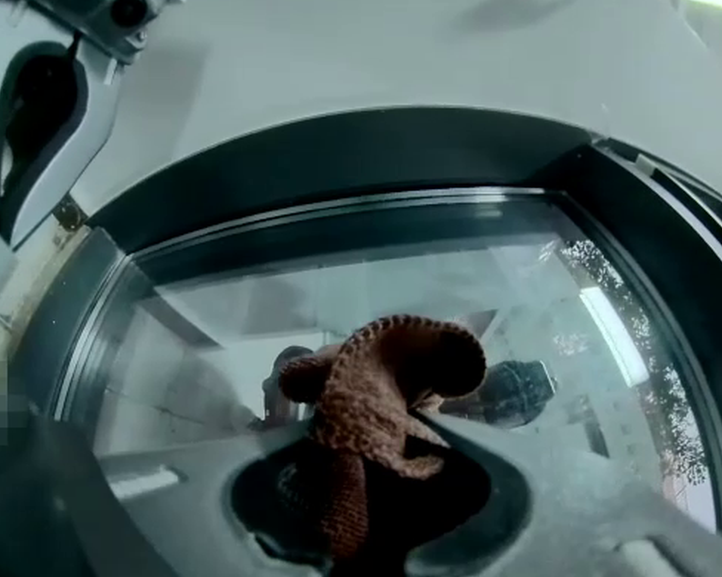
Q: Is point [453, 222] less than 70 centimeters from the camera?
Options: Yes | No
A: Yes
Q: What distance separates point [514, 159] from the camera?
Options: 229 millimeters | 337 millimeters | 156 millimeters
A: 229 millimeters
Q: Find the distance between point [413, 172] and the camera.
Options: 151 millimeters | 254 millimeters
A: 254 millimeters
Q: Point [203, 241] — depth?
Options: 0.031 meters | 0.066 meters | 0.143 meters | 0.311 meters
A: 0.311 meters
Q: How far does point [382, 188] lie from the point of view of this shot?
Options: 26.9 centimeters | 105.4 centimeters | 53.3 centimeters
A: 26.9 centimeters
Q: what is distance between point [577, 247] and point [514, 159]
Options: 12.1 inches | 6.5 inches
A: 6.5 inches
